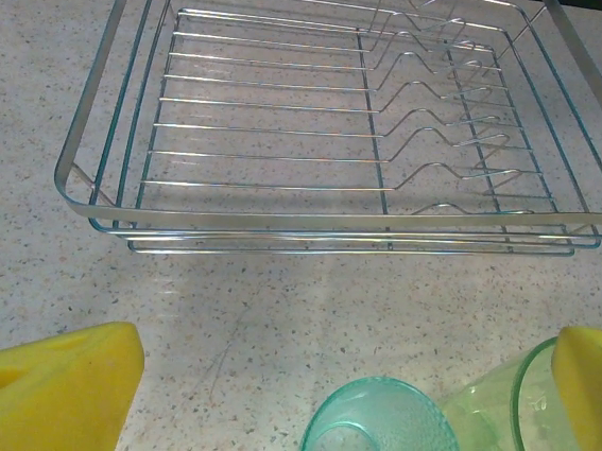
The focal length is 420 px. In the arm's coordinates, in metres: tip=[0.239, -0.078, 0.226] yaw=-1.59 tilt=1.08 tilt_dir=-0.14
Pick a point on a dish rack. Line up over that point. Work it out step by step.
Dish rack: at (272, 108)
Spot straight below the gripper: (272, 428)
Error right in the picture ≈ -0.030 m
Error up in the picture ≈ 0.282 m
Picture right, in the arm's axes = (cos(yaw), sin(yaw)) = (cos(-1.59), sin(-1.59)) = (-0.019, -1.000)
Picture up, in the arm's axes = (-sin(yaw), cos(yaw)) = (1.000, -0.019)
Move = error right · picture right + error up · picture up = -0.030 · (-0.019, -1.000) + 0.282 · (1.000, -0.019) = (0.283, 0.025) m
Target = tip + move = (0.239, -0.078) + (0.283, 0.025) = (0.522, -0.053) m
Length of the move = √(0.283² + 0.025²) = 0.284 m
Lined up already (within 0.02 m)? 0.284 ≥ 0.02, so no
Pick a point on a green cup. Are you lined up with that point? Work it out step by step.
Green cup: at (366, 427)
Spot straight below the gripper: (272, 428)
Error right in the picture ≈ 0.061 m
Error up in the picture ≈ 0.002 m
Picture right, in the arm's axes = (cos(yaw), sin(yaw)) = (cos(-1.59), sin(-1.59)) = (-0.019, -1.000)
Picture up, in the arm's axes = (-sin(yaw), cos(yaw)) = (1.000, -0.019)
Move = error right · picture right + error up · picture up = 0.061 · (-0.019, -1.000) + 0.002 · (1.000, -0.019) = (0.001, -0.061) m
Target = tip + move = (0.239, -0.078) + (0.001, -0.061) = (0.240, -0.139) m
Length of the move = √(0.001² + (-0.061)²) = 0.061 m
Lined up (within 0.02 m)? 0.061 ≥ 0.02, so no
